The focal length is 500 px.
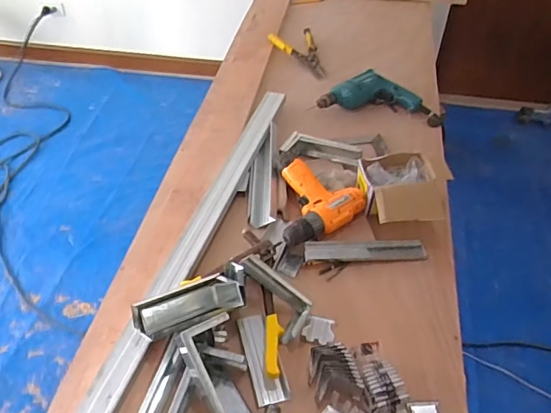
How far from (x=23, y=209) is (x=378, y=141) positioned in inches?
58.83

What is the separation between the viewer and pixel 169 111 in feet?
7.987

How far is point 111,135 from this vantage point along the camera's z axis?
2349mm

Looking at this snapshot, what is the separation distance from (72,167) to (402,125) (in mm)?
1521

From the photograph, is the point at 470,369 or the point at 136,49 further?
the point at 136,49

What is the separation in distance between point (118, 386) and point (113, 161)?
1630mm

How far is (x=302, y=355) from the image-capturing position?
2.609ft

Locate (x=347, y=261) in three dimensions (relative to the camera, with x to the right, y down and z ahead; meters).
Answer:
(0.134, 0.101, 0.920)

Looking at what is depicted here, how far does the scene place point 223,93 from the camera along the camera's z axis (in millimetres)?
1304

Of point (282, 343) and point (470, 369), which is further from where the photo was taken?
point (470, 369)

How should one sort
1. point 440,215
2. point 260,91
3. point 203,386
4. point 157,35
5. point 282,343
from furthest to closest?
point 157,35 → point 260,91 → point 440,215 → point 282,343 → point 203,386

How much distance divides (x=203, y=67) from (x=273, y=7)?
997mm

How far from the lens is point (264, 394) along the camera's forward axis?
2.448 feet

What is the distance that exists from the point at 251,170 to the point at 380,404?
1.854 feet

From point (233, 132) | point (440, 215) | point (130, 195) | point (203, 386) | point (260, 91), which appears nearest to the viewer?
point (203, 386)

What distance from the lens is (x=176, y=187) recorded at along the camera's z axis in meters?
1.038

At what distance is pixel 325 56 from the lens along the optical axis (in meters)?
1.479

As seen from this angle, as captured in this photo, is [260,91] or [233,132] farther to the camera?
[260,91]

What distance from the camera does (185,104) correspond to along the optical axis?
2466 millimetres

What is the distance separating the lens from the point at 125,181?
2109 millimetres

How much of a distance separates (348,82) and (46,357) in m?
1.222

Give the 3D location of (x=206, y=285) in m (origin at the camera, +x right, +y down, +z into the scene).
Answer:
(-0.113, 0.130, 0.826)

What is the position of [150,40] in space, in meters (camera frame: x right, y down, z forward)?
(-0.657, -0.877, 2.638)
